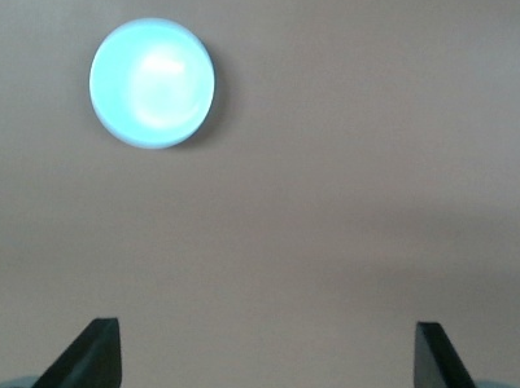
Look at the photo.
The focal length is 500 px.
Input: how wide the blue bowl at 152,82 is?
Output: 12.5 cm.
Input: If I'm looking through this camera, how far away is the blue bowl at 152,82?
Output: 52.4 cm.
